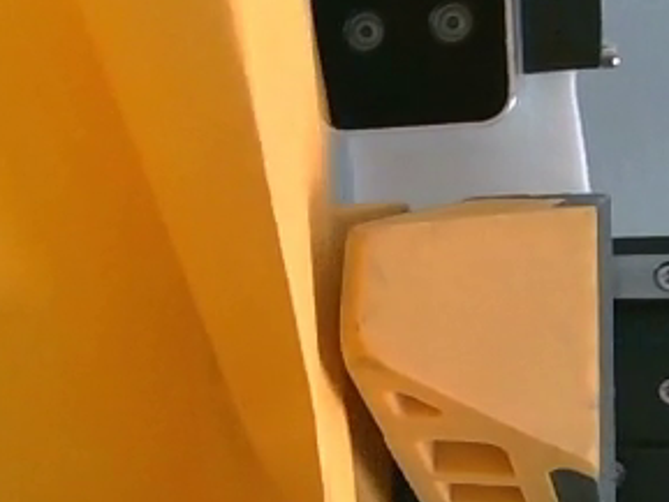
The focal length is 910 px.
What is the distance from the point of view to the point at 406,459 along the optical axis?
11.8 centimetres

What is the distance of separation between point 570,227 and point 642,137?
2.137 feet

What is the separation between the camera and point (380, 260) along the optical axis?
0.106 m

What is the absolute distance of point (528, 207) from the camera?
11.5 cm

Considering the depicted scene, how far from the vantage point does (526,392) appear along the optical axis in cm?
10.7

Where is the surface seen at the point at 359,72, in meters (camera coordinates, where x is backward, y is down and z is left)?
(-0.191, -0.037, -0.005)

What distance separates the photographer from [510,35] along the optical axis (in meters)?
0.182

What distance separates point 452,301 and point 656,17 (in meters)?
0.689

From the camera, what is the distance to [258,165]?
0.085 metres

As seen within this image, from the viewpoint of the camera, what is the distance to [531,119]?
0.613 feet

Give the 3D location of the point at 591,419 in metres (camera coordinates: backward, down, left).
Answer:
(-0.109, 0.020, -0.030)

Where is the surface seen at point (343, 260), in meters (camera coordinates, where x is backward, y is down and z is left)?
(-0.116, 0.001, -0.001)

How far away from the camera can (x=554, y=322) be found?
4.30 inches

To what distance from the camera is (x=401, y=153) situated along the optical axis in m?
0.194
